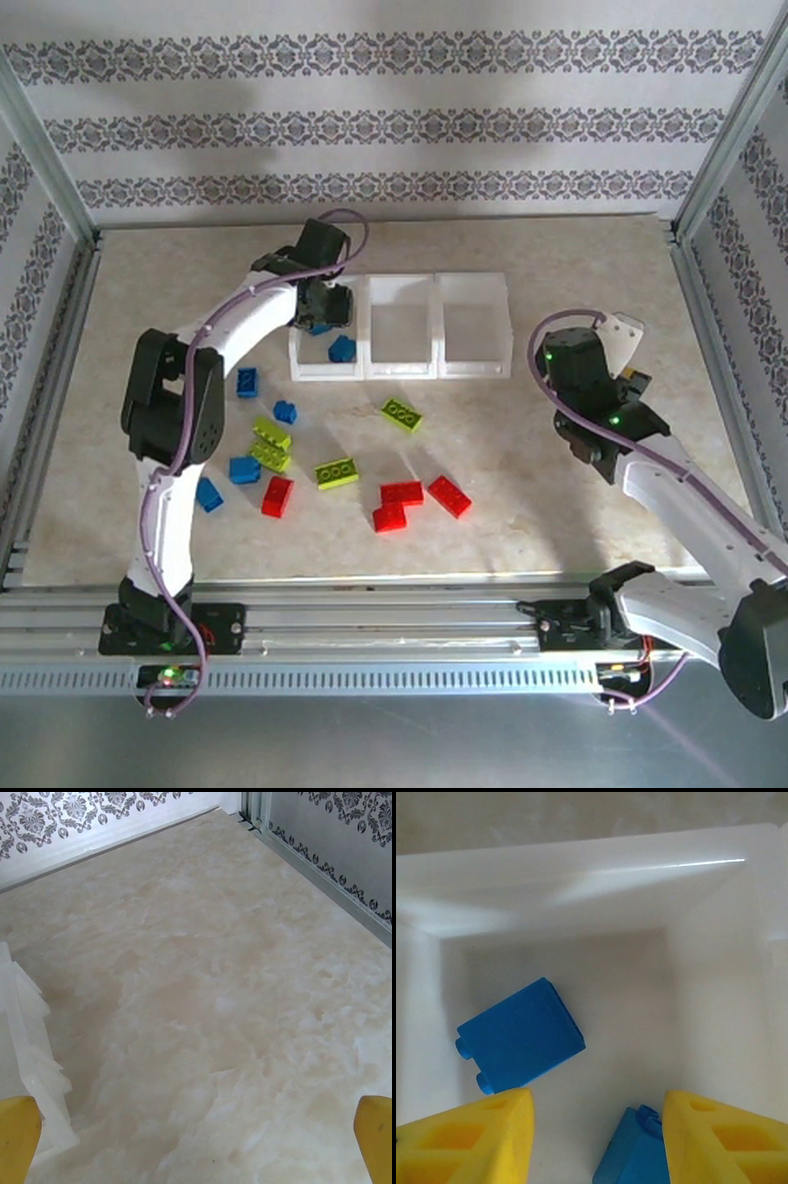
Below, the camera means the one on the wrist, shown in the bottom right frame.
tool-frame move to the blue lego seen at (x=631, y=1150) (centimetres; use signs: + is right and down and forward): [1.3, 4.3, 1.8]
